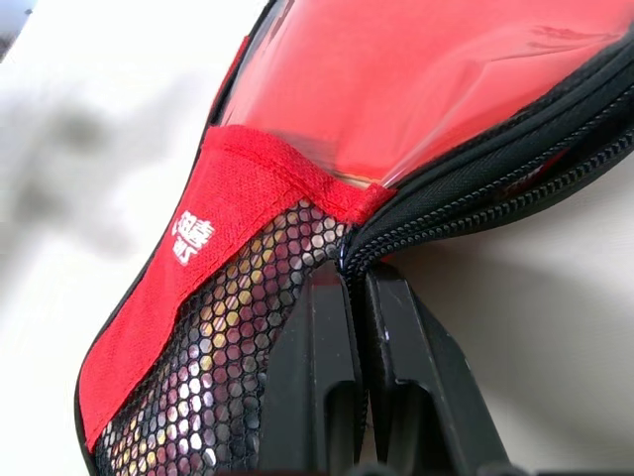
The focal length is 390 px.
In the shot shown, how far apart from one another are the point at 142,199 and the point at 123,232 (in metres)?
0.02

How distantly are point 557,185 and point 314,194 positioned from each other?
2.11 inches

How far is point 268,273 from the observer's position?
0.326 feet

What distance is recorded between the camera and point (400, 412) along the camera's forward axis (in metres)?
0.06

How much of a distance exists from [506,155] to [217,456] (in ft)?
0.30

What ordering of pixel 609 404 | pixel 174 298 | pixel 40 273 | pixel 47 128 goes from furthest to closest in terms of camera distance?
1. pixel 47 128
2. pixel 40 273
3. pixel 174 298
4. pixel 609 404

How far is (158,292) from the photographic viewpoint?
0.12m

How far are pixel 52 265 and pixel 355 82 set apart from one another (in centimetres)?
20.8

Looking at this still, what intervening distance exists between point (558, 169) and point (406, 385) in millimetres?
52

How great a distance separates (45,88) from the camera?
345mm

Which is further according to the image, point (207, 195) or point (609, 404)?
point (207, 195)

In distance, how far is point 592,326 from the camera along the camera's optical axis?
0.301 ft

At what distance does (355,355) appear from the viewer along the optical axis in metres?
0.07

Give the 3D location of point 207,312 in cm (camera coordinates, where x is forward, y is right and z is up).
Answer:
(10.5, -2.8, -2.0)

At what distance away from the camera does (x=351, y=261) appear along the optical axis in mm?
89

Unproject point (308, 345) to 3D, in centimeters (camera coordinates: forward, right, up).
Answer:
(6.7, -0.1, -1.8)

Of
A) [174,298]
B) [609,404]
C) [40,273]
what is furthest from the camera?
[40,273]

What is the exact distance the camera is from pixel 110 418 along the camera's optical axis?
0.12m

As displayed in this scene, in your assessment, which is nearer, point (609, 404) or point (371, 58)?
point (609, 404)

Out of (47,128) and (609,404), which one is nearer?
(609,404)

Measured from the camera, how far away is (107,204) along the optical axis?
0.23m

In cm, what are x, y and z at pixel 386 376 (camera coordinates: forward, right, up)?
(6.3, 1.2, -2.2)

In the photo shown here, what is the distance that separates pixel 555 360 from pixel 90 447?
13.4 cm
